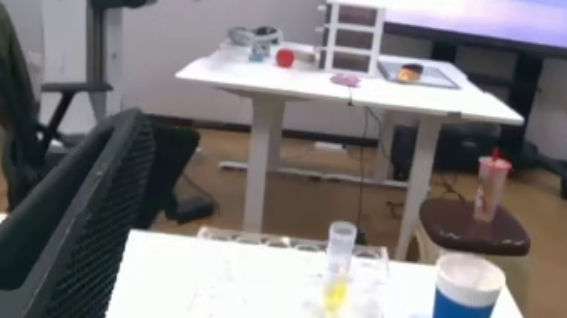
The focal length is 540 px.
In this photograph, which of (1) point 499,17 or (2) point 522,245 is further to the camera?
(1) point 499,17

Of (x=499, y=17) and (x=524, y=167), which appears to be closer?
(x=499, y=17)

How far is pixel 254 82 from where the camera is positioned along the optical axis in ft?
6.14

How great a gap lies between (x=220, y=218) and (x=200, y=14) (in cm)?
154.4

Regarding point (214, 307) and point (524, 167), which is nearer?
point (214, 307)

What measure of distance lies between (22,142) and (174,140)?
1.166 feet

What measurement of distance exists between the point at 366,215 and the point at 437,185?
0.69 meters

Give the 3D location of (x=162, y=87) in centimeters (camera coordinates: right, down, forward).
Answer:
(-78.9, -47.5, 363.3)

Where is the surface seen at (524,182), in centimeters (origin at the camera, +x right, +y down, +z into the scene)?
(147.4, 14.2, 320.3)

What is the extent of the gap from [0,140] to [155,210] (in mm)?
2127

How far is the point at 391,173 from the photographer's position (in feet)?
10.15

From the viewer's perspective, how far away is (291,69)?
7.061 ft

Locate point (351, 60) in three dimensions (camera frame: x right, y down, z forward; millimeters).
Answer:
(279, -400, 2186)

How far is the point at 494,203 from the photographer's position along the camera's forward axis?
4.961 ft

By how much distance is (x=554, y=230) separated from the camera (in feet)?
8.53

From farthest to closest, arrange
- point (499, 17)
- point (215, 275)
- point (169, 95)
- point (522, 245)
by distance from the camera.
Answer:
point (169, 95)
point (499, 17)
point (522, 245)
point (215, 275)

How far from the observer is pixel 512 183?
3157mm

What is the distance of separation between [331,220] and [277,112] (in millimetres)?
688

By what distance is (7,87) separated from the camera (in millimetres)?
1292

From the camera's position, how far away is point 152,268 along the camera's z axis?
0.72m

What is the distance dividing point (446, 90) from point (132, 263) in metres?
1.62

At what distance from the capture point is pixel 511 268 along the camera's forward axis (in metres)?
1.43

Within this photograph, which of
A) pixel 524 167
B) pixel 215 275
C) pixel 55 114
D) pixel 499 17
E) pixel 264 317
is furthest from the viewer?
pixel 524 167
